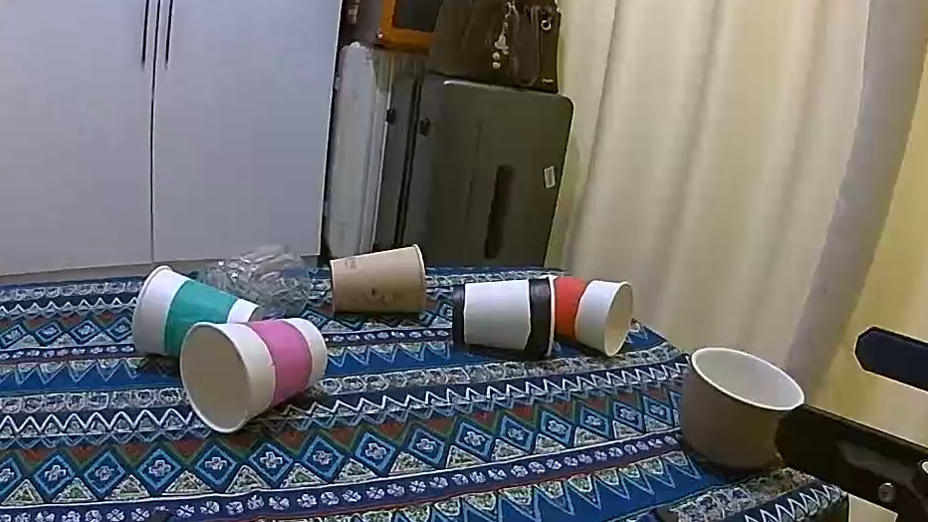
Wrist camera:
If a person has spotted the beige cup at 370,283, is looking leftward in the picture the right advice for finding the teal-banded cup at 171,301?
Yes
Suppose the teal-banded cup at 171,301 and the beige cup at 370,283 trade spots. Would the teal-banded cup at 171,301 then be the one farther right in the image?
Yes
